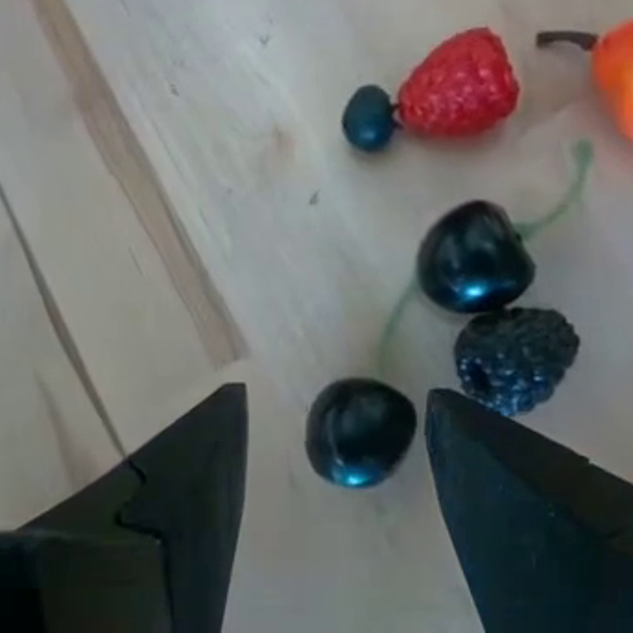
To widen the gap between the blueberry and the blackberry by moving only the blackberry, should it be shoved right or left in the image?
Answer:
right
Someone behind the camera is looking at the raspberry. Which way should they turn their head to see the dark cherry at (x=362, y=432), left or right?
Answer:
left
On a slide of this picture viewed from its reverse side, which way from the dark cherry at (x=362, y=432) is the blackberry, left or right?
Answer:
left
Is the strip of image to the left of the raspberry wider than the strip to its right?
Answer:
yes
